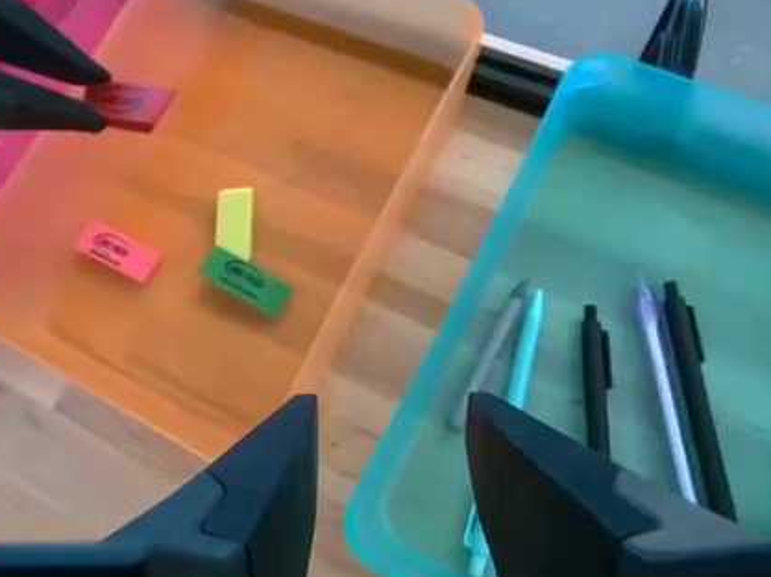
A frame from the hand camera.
How should the jaws travel relative to themselves to get to the orange bin @ <317, 67>? Answer in a sentence.

Seen from the gripper's frame, the fingertips reach the orange bin @ <317, 67> by moving 2.8 centimetres left, 7.0 centimetres up and 31.1 centimetres forward.

Give the sideways, vertical and forward/back distances from the fingertips to the mint-green bin @ <686, 185>. Answer in a sentence.

Seen from the gripper's frame, the fingertips reach the mint-green bin @ <686, 185> by moving 17.6 centimetres right, 0.8 centimetres up and 23.3 centimetres forward.

What's the sideways correction so the jaws line up with the black pen @ <683, 330>? Answer in a sentence.

With respect to the gripper tips, the lateral displacement of the black pen @ <683, 330> is 15.9 centimetres right.

how much further does the gripper need to advance to be level with the yellow eraser @ <233, 202>
Answer in a sentence.

The forward offset of the yellow eraser @ <233, 202> from the gripper's fingertips along the approach axis is 25.5 centimetres.

Along the gripper's pointing direction, would the green eraser @ <230, 270> lie beyond a 9.8 centimetres advance?

yes

How far is the black pen @ <683, 330> in front of your fingers, counting only the gripper's forward direction? Answer in a sentence.

In the pointing direction, the distance still to close between the jaws and the black pen @ <683, 330> is 18.2 centimetres.

